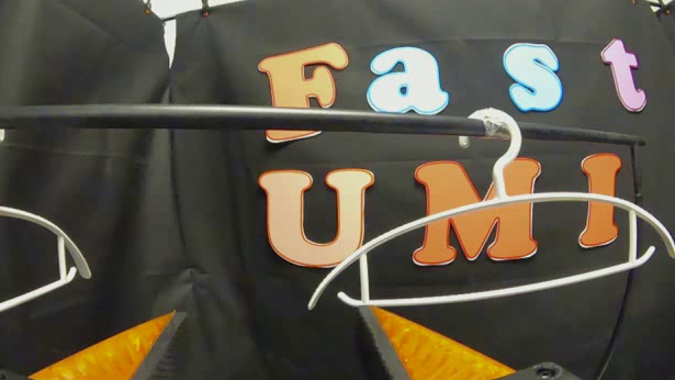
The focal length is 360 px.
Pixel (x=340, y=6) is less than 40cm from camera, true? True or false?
false
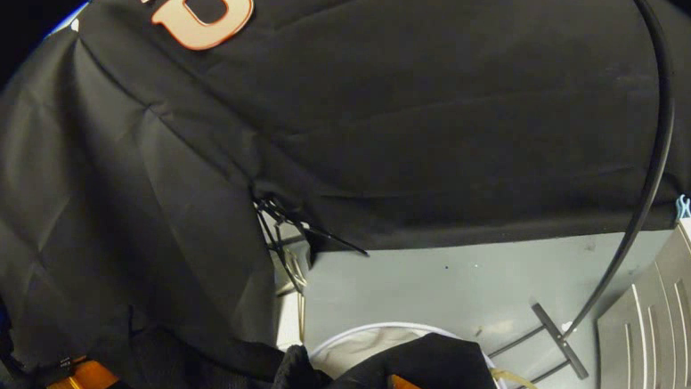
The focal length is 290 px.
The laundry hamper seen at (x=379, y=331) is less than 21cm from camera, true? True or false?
false
